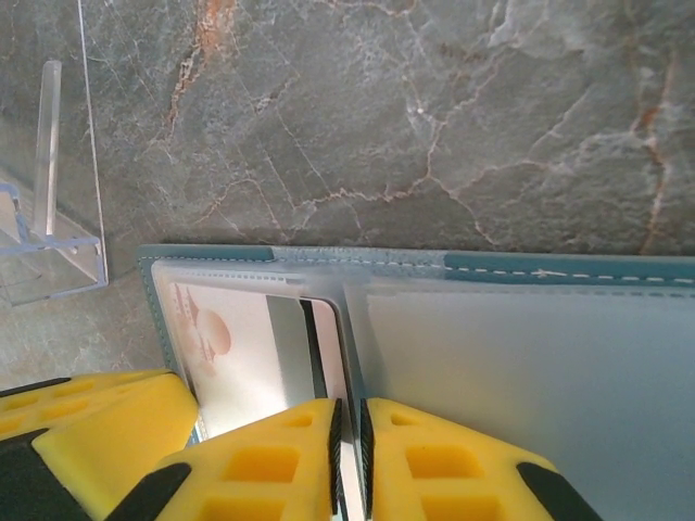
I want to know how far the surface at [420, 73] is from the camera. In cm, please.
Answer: 7.0 cm
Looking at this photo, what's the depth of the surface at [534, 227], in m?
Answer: 0.068 m
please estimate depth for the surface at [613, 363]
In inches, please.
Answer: 2.4 in
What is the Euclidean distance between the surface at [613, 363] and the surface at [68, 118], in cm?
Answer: 16.3 cm
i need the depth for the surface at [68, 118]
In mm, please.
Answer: 138 mm
